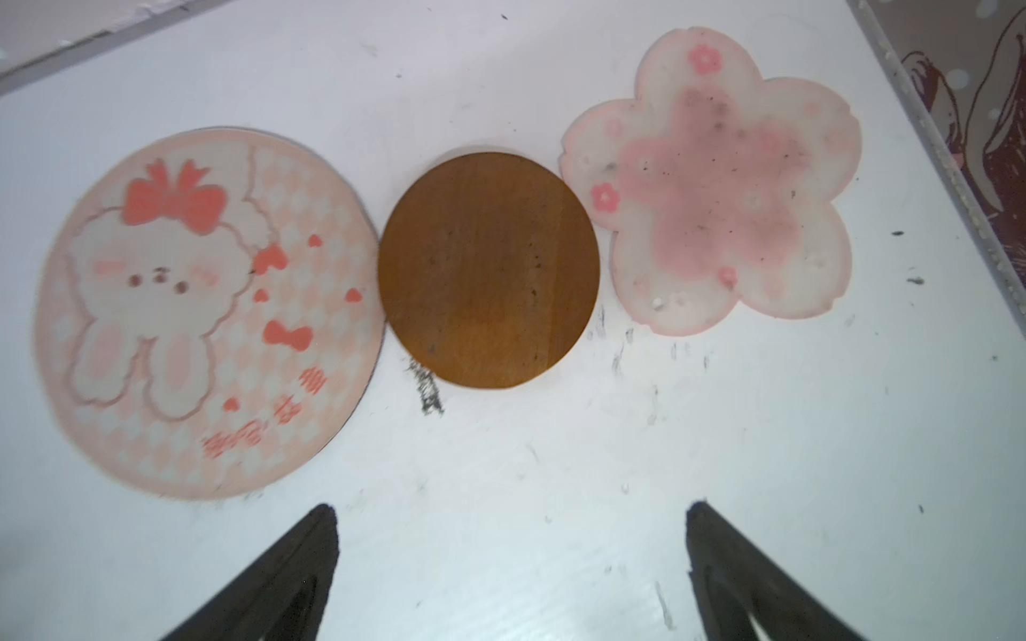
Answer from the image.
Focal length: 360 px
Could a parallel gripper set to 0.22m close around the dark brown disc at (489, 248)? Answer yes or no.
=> Yes
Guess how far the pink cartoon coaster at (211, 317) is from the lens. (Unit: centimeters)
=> Roughly 18.3cm.
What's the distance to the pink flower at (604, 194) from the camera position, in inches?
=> The pink flower at (604, 194) sits about 7.4in away.
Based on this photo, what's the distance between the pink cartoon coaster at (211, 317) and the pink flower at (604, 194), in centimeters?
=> About 21.0cm, straight-line.
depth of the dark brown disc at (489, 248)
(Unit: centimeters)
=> The camera is 17.7cm from the dark brown disc at (489, 248).
